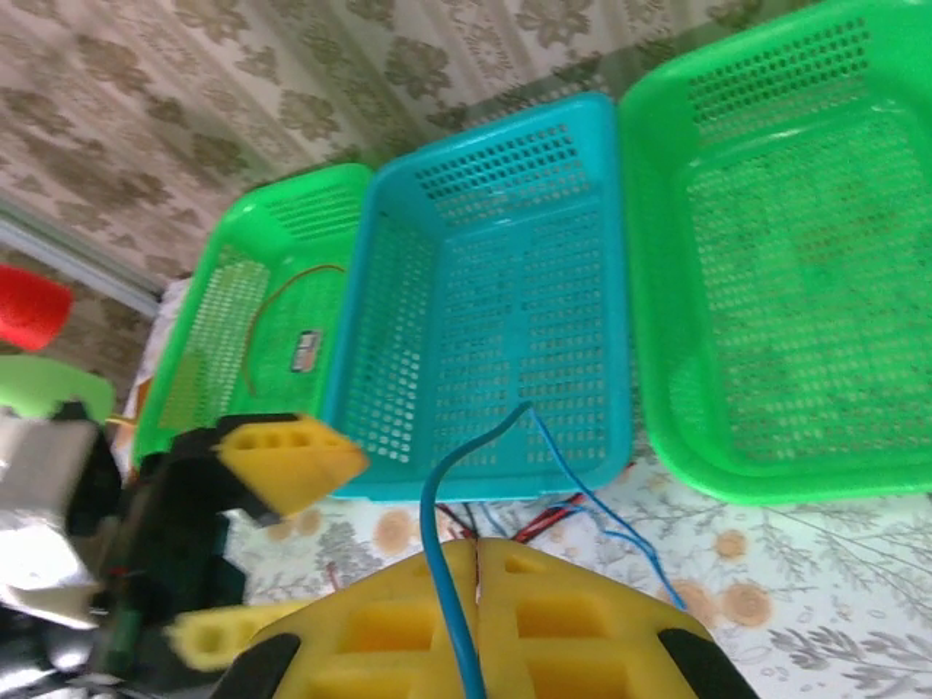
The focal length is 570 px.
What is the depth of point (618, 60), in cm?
53.0
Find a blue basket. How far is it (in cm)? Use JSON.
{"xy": [487, 302], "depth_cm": 59.1}
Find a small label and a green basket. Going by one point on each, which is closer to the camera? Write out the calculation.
Small label: pixel (309, 341), depth: about 69.0 cm
Green basket: pixel (778, 144), depth: about 50.7 cm
Depths: 50.7 < 69.0
Closer to the camera: green basket
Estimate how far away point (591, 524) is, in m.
0.451
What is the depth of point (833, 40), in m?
0.445
